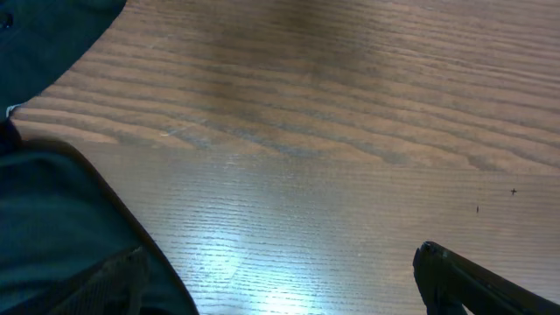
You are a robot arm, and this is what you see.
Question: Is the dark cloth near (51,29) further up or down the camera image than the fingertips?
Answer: up

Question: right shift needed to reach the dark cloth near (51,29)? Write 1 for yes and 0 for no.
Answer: 0

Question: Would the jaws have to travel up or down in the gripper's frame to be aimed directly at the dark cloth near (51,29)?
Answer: up

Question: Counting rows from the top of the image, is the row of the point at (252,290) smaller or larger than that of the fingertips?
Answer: larger

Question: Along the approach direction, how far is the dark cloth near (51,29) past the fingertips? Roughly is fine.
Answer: 16 cm

